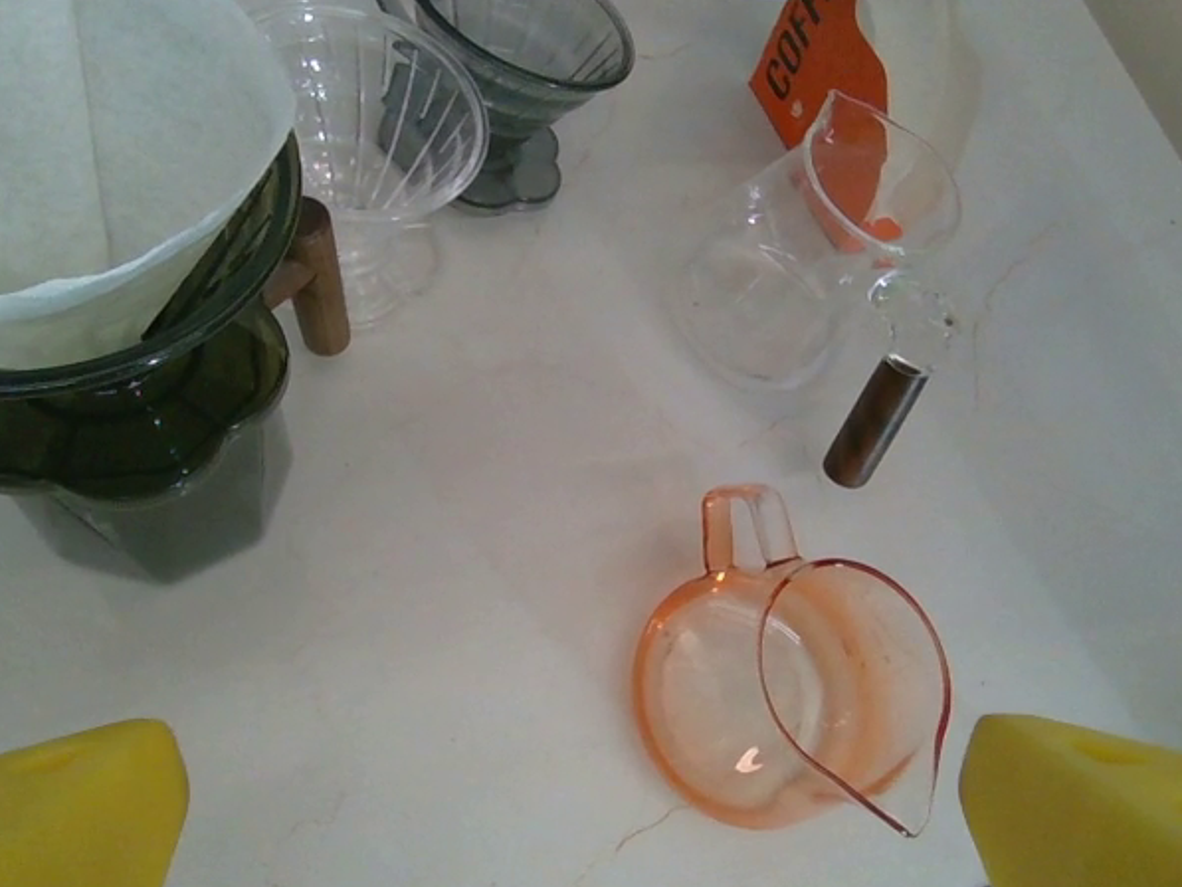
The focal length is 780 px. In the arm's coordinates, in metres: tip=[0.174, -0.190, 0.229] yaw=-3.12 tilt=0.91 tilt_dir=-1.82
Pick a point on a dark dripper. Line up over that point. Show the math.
Dark dripper: at (111, 420)
Spot straight below the gripper: (385, 797)
Gap right in the picture ≈ -0.089 m
Gap up in the picture ≈ 0.089 m
Picture right, in the arm's axes = (cos(yaw), sin(yaw)) = (cos(-3.12), sin(-3.12)) = (-1.000, -0.022)
Picture up, in the arm's axes = (-sin(yaw), cos(yaw)) = (0.022, -1.000)
Move = gap right × picture right + gap up × picture up = -0.089 × (-1.000, -0.022) + 0.089 × (0.022, -1.000) = (0.091, -0.087) m
Goal = tip + move = (0.174, -0.190) + (0.091, -0.087) = (0.265, -0.277) m
Distance to move = √(0.091² + (-0.087)²) = 0.126 m
Lined up to begin with (within 0.02 m)? 0.126 ≥ 0.02, so no
